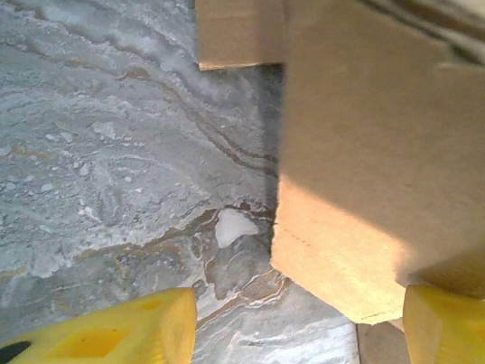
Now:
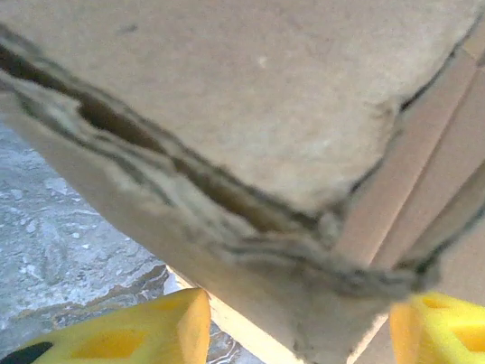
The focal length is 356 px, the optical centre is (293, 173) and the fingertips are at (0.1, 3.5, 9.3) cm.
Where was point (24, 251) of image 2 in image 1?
[81, 193]
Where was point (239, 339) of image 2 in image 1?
[292, 275]
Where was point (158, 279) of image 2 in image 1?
[209, 223]
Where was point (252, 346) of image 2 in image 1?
[302, 283]
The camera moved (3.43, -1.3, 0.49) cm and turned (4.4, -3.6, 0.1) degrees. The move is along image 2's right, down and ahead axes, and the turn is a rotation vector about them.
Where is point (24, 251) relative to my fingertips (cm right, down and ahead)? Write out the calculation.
In image 1: (81, 193)
Lens distortion: small
Corrected for the turn = (81, 193) rotated by (-4.4, 3.6, -0.1) degrees = (109, 220)
Shift in x = 109 - 24 = 85 px
Pixels from centre = 109 - 293 = -184 px
Depth = (focal length · move right - pixels from centre · move ahead) / shift = (356 · 3.43 - (-184) · 0.49) / 85 = (1221.08 - (-90.16)) / 85 = 1311.24 / 85 = 15.4 cm
Right of the camera ≈ -11.8 cm
Down from the camera ≈ 3.4 cm
Offset = (right, down, depth) - fingertips = (-11.8, 3.4, 15.4) - (0.1, 3.5, 9.3) = (-11.9, -0.1, 6.1) cm
Would the fingertips close on that exact spot? no
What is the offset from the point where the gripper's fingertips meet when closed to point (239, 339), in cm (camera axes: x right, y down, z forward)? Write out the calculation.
In image 1: (292, 275)
Lens distortion: small
Corrected for the turn = (292, 275) rotated by (-4.4, 3.6, -0.1) degrees = (315, 306)
Shift in x = 315 - 239 = 76 px
Pixels from centre = 315 - 293 = 22 px
Depth = (focal length · move right - pixels from centre · move ahead) / shift = (356 · 3.43 - 22 · 0.49) / 76 = (1221.08 - 10.78) / 76 = 1210.3 / 76 = 15.9 cm
Right of the camera = (x - centre x) · depth / focal length = (239 - 293) · 15.9 / 356 = -2.4 cm
Down from the camera = (y - centre y) · depth / focal length = (339 - 173) · 15.9 / 356 = 7.4 cm
Offset = (right, down, depth) - fingertips = (-2.4, 7.4, 15.9) - (0.1, 3.5, 9.3) = (-2.5, 3.9, 6.6) cm
Would the fingertips close on that exact spot? no
